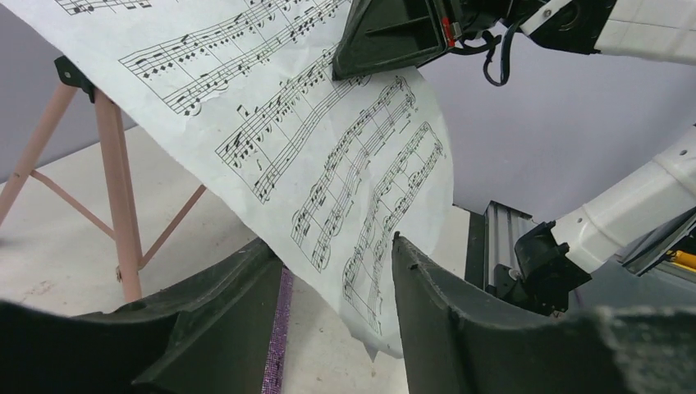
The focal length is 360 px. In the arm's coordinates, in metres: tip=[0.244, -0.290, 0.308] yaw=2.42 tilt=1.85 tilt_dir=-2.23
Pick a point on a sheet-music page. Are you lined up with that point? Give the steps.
Sheet-music page: pixel (318, 152)
Spot straight below the gripper: (326, 270)
Offset right in the image ≈ -0.013 m
Offset up in the image ≈ 0.054 m
Image right, in the arm's axes = (cos(yaw), sin(yaw)) = (cos(2.42), sin(2.42)) = (-0.751, 0.661)
Image up, in the arm's axes = (-sin(yaw), cos(yaw)) = (-0.661, -0.751)
Move = offset right · image right + offset up · image up = -0.013 · (-0.751, 0.661) + 0.054 · (-0.661, -0.751) = (-0.026, -0.049) m
Target = tip + move = (0.244, -0.290) + (-0.026, -0.049) = (0.218, -0.339) m
Length of the move = √((-0.026)² + (-0.049)²) = 0.055 m
Lined up (within 0.02 m)? 0.055 ≥ 0.02, so no
